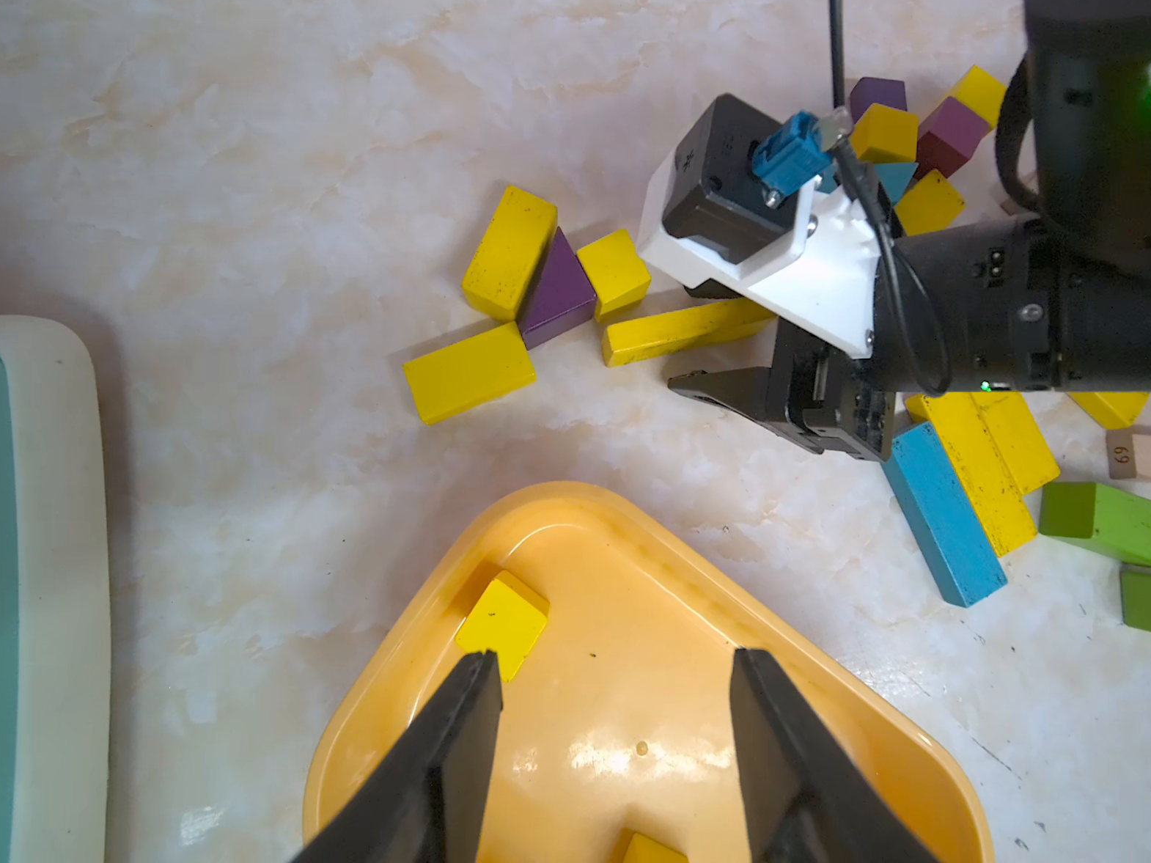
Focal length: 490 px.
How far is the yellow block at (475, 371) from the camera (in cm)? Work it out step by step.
Physical size ~ 5.9 cm
Edge pixels: (413, 396), (526, 351)
Size in pixels = sqrt((526 - 413)**2 + (396 - 351)**2) = 122 px
Depth = focal length * physical size / size in pixels = 490 * 5.9 / 122 = 23.7 cm
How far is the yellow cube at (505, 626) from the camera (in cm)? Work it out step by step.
Physical size ~ 3.0 cm
Edge pixels: (474, 605), (534, 645)
Size in pixels = sqrt((534 - 474)**2 + (645 - 605)**2) = 72 px
Depth = focal length * physical size / size in pixels = 490 * 3.0 / 72 = 20.4 cm
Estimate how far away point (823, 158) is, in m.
0.122
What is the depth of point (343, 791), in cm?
17.8
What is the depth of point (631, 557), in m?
0.251
